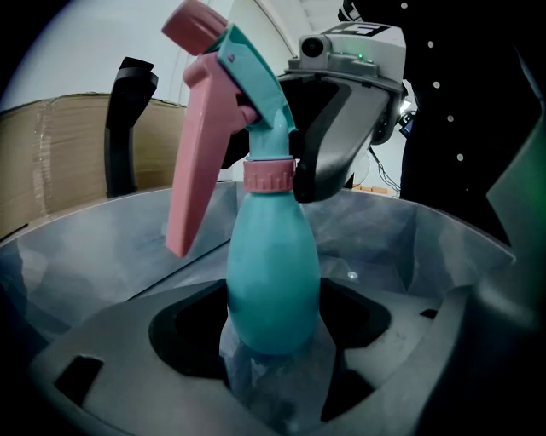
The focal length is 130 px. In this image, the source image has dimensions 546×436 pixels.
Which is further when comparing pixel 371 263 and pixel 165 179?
pixel 165 179

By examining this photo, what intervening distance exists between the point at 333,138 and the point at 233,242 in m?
0.067

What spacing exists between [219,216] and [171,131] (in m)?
0.242

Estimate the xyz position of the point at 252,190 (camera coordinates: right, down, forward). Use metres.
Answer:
(-0.010, -0.013, 0.061)

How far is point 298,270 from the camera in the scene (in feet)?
0.197

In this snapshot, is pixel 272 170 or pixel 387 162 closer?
pixel 272 170

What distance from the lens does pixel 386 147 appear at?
101.31 inches

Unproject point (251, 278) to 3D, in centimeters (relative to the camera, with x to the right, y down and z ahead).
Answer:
(-1.1, 3.1, 6.0)

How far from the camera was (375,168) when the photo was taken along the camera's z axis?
2.859 m

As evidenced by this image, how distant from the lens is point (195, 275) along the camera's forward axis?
6.85 inches

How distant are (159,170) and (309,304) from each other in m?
0.356

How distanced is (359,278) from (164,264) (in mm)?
298

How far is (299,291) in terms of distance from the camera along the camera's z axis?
0.201 feet

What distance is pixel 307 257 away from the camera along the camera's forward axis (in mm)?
64

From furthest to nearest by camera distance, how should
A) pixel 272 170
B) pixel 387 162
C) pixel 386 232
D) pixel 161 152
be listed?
1. pixel 387 162
2. pixel 161 152
3. pixel 386 232
4. pixel 272 170

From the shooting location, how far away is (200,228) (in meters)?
0.210

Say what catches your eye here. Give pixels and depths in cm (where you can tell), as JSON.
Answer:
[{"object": "ribbed pink collar", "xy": [270, 175], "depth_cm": 5.6}, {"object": "grey tub", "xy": [77, 255]}, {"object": "teal spray bottle", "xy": [273, 272], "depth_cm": 5.8}]

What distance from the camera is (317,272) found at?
71 mm
